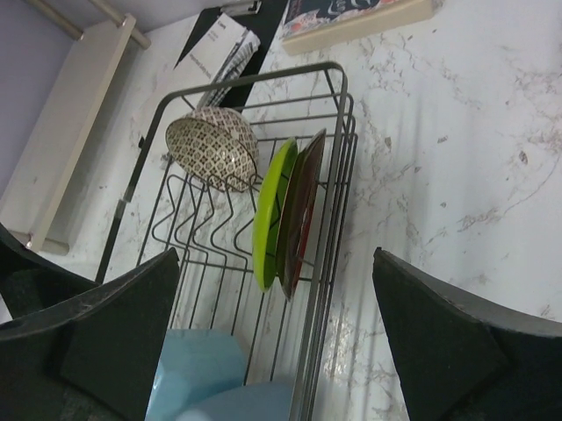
How far forward, along the gripper's axis, is the lime green plate located at (276, 181) from the tips of the jaws? (Unit: meters)
0.110 m

How far forward, along the gripper's axis, is the patterned bowl located at (202, 146) from the tips of the jaws? (Unit: meters)
0.272 m

I need to line up with the patterned bowl located at (202, 146). How far sideways? (Unit: meters)
Left 0.096 m

Within 0.037 m, is the end effector aimed at the lime green plate located at (276, 181)? Yes or no?
No

